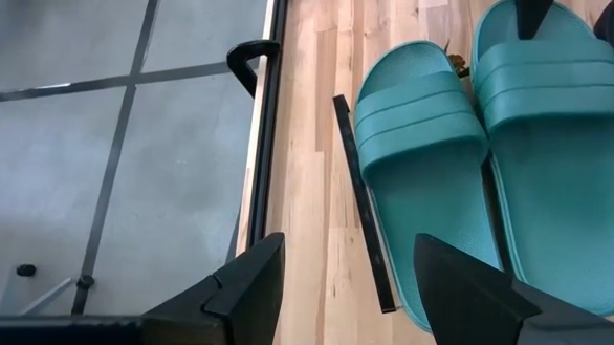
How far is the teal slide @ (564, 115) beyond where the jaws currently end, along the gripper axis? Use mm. ~147 mm
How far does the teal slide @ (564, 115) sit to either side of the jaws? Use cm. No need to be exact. right 16 cm
